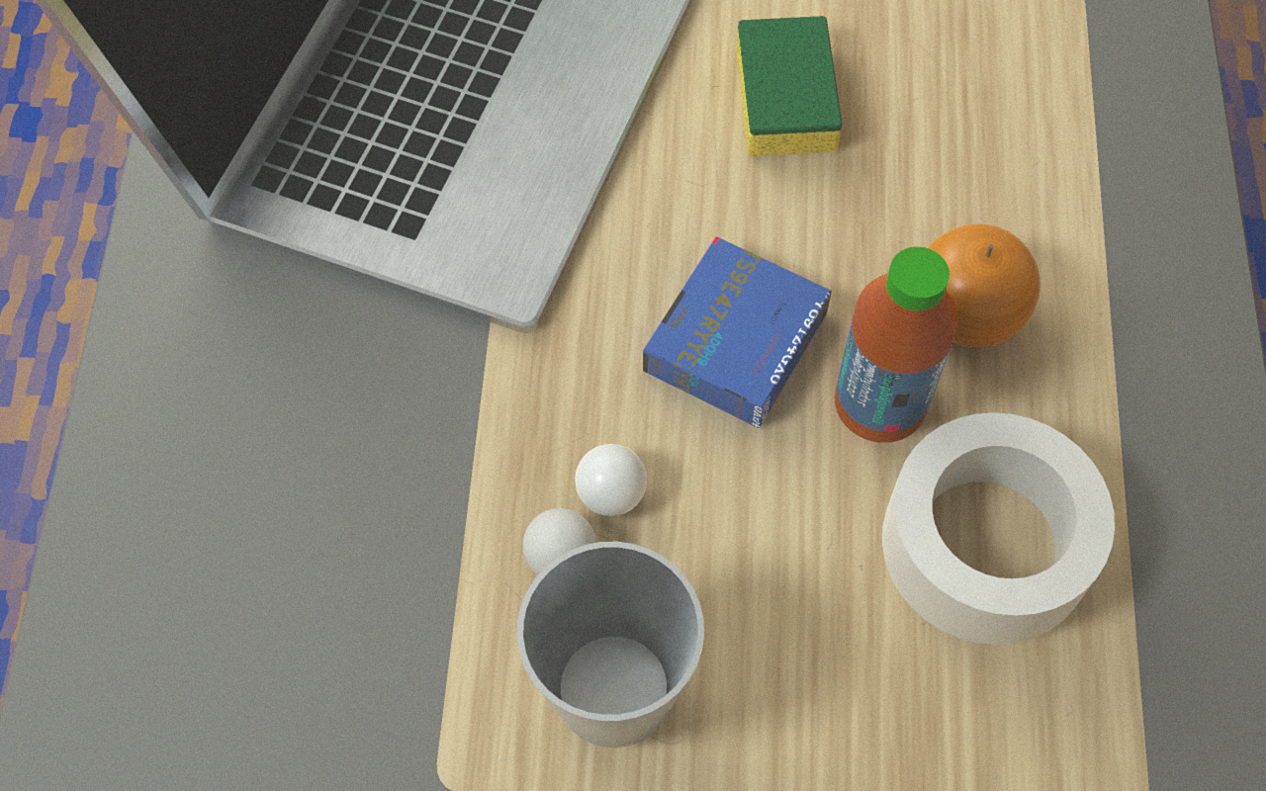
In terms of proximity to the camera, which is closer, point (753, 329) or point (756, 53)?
point (753, 329)

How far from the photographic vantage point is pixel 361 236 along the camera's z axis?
96.1 centimetres

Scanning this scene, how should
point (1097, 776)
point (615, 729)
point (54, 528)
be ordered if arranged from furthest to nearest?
1. point (54, 528)
2. point (1097, 776)
3. point (615, 729)

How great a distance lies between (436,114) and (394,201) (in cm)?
6.9

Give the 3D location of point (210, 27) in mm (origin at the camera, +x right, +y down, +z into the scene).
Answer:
(-249, -217, 934)

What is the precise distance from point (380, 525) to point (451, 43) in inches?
13.04

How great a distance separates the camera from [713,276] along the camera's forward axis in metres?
0.93

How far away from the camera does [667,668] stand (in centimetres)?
83.9

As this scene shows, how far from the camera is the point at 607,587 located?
809 mm

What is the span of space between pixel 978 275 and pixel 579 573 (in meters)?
0.29

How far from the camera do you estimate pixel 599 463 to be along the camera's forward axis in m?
0.86

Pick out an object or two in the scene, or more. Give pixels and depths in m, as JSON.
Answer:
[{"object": "box", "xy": [736, 331], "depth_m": 0.913}, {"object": "sponge", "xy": [787, 86], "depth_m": 0.990}]

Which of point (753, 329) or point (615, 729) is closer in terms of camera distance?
point (615, 729)

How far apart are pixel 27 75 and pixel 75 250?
0.27 metres

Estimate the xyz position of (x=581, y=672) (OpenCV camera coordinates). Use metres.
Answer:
(-0.028, 0.148, 0.846)

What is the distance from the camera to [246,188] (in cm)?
97.8

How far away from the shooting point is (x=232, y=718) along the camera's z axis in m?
0.84

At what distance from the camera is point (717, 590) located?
87.1 cm
